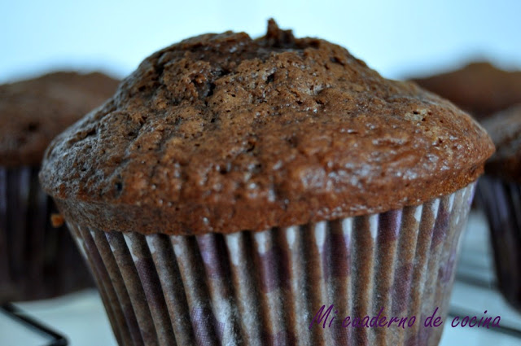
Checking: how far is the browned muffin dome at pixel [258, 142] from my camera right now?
0.118 meters
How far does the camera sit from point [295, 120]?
0.122 meters
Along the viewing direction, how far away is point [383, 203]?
0.118 meters
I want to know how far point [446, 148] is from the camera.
0.124 meters
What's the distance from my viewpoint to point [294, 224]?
0.115 meters
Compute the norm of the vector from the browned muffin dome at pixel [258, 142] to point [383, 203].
0.023 meters
